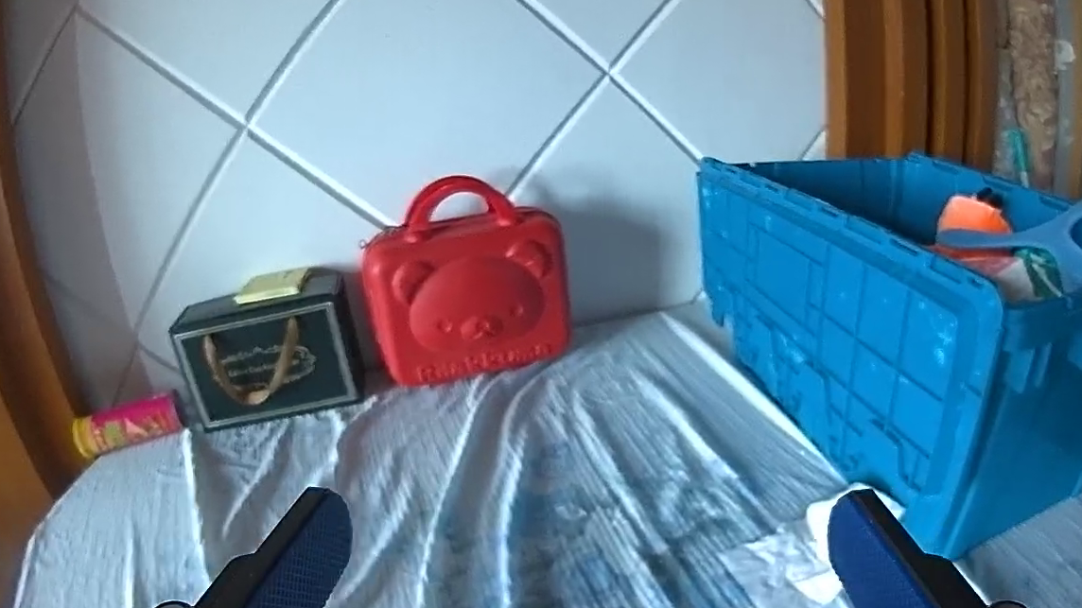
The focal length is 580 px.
<question>what's the camera-frame offset from the crumpled white tissue at <778, 566> to the red bear case at <466, 302> (left/right, up/down, forward/back)? [cm] Positive means right and down and forward.</question>
<answer>[-34.1, -25.3, +28.6]</answer>
<question>The dark gift box at <268, 363> doesn't move. Which way, right or left, does the orange plush need to travel in the image to reach it?</question>
<answer>left</answer>
<question>left or right: which way does the blue crate at <934, 358> go to reach the red bear case at <466, 302>?</question>
<answer>left</answer>
<question>Is the 20 cm finger gap too small to fit the red bear case at <466, 302>?</question>
<answer>yep</answer>
<question>Which direction in the image, down or up, should the blue crate at <934, 358> be moved toward the crumpled white tissue?</question>
<answer>down</answer>
<question>Moving the blue crate at <934, 358> so it sits at the red bear case at <466, 302>: farther from the camera, or closer to the camera?</question>
<answer>farther</answer>
<question>In this photo, would you say the orange plush is down or up from the dark gift box at <268, 363>?</question>
<answer>up</answer>
